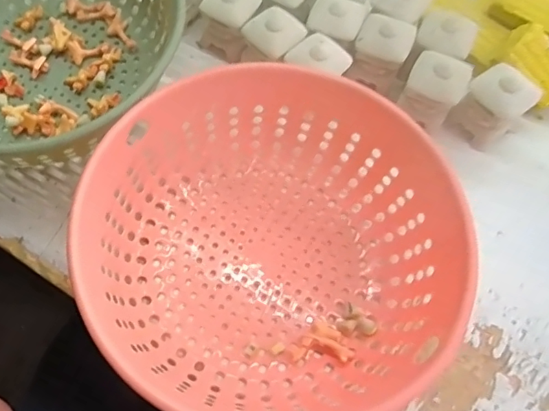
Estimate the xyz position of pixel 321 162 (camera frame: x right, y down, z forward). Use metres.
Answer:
(0.033, -0.032, 0.394)

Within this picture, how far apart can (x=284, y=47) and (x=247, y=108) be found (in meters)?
0.062

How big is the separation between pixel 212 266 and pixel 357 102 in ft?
0.491

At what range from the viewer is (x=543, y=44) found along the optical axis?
430 mm

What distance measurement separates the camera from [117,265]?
328mm

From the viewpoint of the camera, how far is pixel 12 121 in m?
0.374

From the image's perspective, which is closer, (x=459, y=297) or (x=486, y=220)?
(x=459, y=297)

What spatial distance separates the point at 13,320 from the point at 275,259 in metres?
0.958

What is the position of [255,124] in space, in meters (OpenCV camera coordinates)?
(-0.016, -0.060, 0.384)

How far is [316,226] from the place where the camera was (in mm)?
384

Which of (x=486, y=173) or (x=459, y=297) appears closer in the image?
(x=459, y=297)

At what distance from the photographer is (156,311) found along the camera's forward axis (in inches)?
13.33

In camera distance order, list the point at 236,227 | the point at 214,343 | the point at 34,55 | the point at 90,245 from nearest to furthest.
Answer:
1. the point at 90,245
2. the point at 214,343
3. the point at 236,227
4. the point at 34,55

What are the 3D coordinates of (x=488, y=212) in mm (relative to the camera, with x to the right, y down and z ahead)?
(156, 6, 405)

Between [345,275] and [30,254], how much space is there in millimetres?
227

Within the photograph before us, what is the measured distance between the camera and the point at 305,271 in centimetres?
36.5

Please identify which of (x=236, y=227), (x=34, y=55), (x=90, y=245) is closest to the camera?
(x=90, y=245)

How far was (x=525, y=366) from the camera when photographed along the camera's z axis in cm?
35.8

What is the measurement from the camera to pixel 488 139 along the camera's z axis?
1.391 feet

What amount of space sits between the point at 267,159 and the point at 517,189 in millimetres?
188

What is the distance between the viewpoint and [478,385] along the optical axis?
349 mm

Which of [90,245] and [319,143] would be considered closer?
[90,245]

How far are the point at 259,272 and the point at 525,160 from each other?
0.737ft
